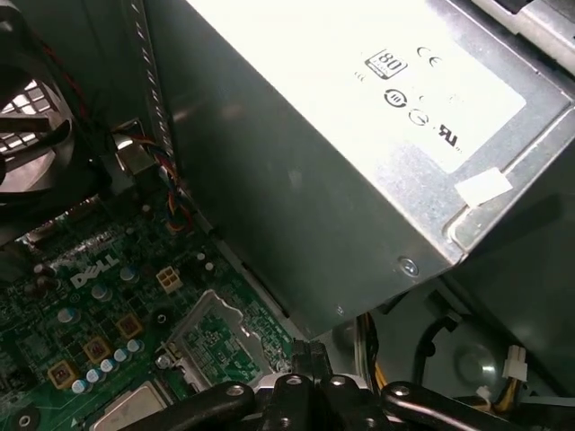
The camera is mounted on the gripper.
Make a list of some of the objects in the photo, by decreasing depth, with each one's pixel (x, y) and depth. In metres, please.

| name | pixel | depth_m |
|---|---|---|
| black cable | [425, 347] | 0.222 |
| white cable connector | [515, 366] | 0.212 |
| black cable | [516, 401] | 0.206 |
| silver metal bracket | [209, 302] | 0.204 |
| white cable connector | [168, 277] | 0.193 |
| black cable | [372, 342] | 0.191 |
| green motherboard | [92, 332] | 0.186 |
| white cable connector | [483, 392] | 0.161 |
| black cooling fan | [49, 164] | 0.156 |
| black cable | [57, 136] | 0.138 |
| silver metal power supply | [352, 154] | 0.088 |

